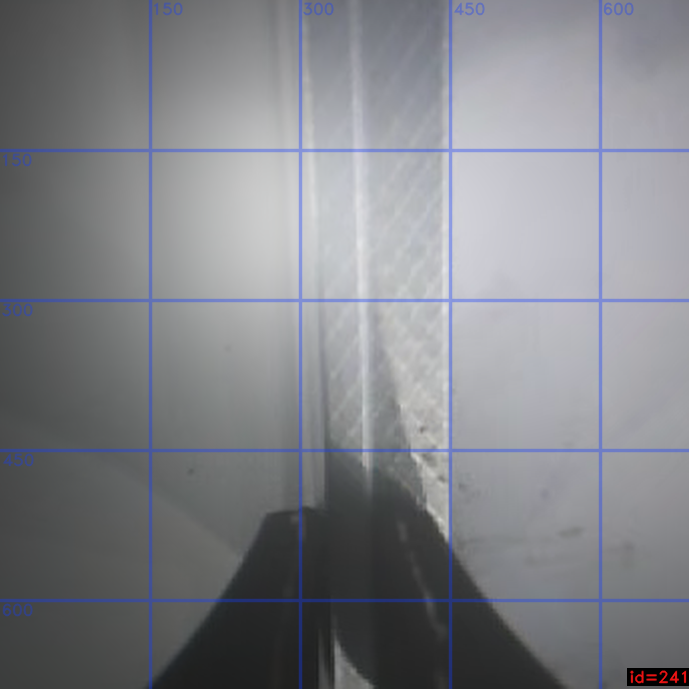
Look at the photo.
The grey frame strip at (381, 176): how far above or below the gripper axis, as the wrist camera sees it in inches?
2.0 up
